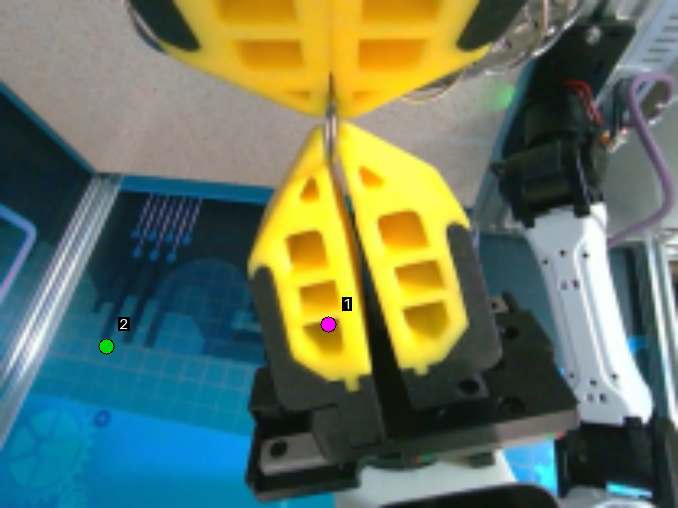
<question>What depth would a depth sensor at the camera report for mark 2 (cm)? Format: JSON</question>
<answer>{"result_cm": 73.2}</answer>
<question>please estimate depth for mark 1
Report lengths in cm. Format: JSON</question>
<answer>{"result_cm": 11.4}</answer>
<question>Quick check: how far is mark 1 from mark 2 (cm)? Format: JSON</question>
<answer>{"result_cm": 75.7}</answer>
